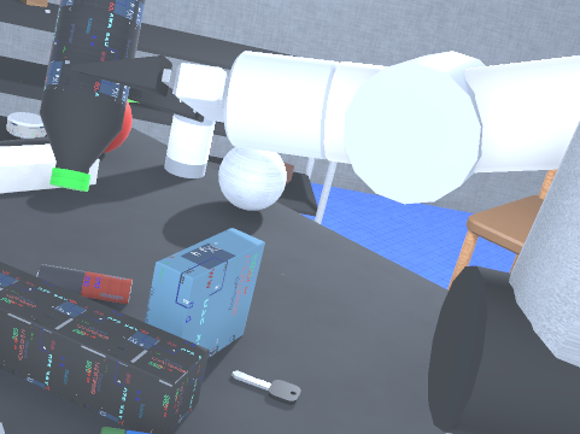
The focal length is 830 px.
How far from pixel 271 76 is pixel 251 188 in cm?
20.3

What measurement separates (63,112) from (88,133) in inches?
0.94

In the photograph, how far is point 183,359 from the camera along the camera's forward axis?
1.551 feet

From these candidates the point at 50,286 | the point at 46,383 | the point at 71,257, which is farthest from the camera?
the point at 71,257

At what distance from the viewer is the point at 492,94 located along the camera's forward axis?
1.770 ft

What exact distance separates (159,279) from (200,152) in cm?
37.0

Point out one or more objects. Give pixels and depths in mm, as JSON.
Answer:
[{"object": "box", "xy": [71, 345], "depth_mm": 467}, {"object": "ball", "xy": [252, 177], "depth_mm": 780}, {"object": "battery", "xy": [88, 283], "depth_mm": 583}]

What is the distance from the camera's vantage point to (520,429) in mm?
284

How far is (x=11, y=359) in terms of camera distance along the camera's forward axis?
0.49 m

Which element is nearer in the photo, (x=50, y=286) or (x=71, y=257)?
(x=50, y=286)

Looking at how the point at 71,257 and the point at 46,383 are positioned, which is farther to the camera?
the point at 71,257

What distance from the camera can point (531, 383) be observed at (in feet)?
0.91

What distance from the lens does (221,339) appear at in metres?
0.56

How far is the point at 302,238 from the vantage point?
2.579ft

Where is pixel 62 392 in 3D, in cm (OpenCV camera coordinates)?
(-13.3, 10.3, 47.9)

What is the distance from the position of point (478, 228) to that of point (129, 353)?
1504 mm

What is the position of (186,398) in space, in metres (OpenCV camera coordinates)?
(-0.061, 0.106, 0.480)

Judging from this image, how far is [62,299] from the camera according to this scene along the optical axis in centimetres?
50.3
